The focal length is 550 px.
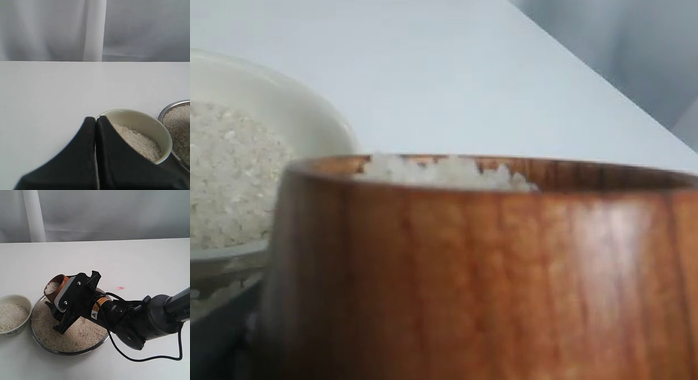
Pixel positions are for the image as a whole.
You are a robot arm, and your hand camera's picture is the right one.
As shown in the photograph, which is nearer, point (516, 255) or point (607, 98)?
point (516, 255)

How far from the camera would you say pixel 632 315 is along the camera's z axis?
0.069 m

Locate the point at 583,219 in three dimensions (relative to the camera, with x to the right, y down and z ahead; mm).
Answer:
(17, 4, 67)

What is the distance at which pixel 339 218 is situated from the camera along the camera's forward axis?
72mm

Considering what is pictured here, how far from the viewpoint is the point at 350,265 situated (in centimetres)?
7.1

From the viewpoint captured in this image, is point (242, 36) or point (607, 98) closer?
point (242, 36)

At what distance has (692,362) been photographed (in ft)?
0.242

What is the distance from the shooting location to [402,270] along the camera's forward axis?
0.221ft

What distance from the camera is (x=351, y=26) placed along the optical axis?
0.459 meters

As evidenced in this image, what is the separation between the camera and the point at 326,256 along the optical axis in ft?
0.240

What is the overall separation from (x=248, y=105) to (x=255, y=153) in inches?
1.22

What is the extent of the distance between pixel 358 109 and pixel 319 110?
4.07 inches

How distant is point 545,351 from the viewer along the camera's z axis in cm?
6.6

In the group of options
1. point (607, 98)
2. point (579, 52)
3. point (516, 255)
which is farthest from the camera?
point (579, 52)

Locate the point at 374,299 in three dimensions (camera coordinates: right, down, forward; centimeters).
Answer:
(-0.8, 1.3, 6.9)

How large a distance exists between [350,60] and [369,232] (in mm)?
364
